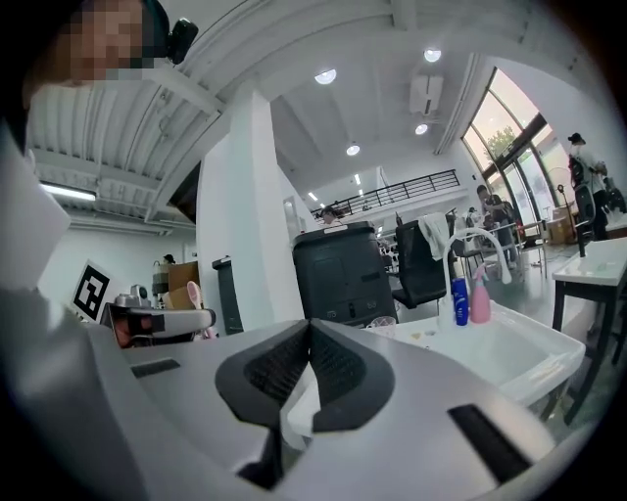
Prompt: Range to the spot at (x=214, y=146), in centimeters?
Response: Maybe 128.7 cm.

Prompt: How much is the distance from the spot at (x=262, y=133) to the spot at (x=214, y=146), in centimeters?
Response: Close to 103.4 cm.

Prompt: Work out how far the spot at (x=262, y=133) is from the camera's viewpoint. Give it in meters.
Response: 0.778 m from the camera.

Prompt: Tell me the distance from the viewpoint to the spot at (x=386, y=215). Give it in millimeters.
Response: 5374 mm, roughly.

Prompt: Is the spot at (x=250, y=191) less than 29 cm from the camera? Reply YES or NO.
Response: NO.

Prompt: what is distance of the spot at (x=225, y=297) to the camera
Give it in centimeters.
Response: About 99.7 cm from the camera.

